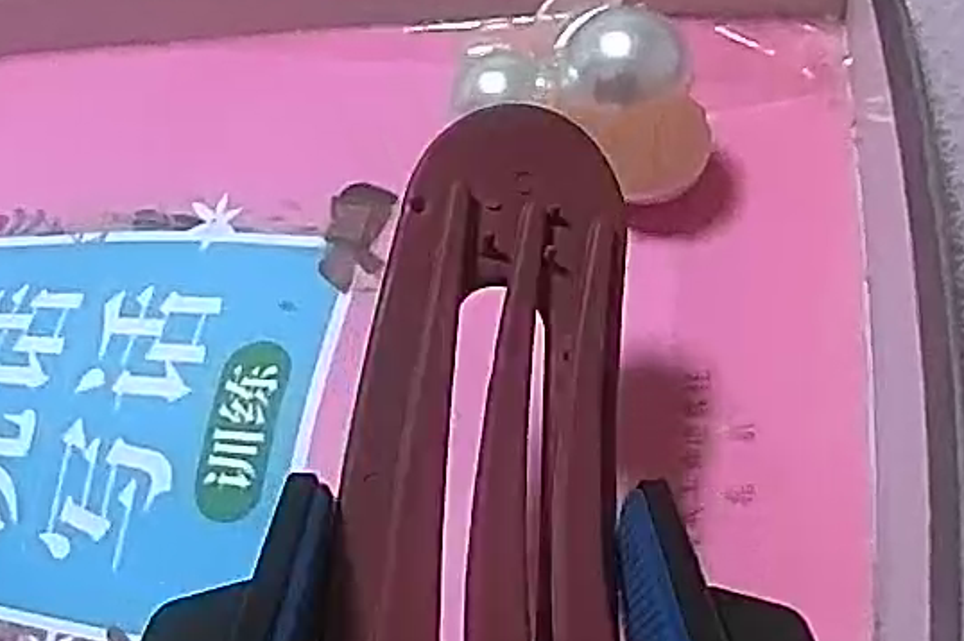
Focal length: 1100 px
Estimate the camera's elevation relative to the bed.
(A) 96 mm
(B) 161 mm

B

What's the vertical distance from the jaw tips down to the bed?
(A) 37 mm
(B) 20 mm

A

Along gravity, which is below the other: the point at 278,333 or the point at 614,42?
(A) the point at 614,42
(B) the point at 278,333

B

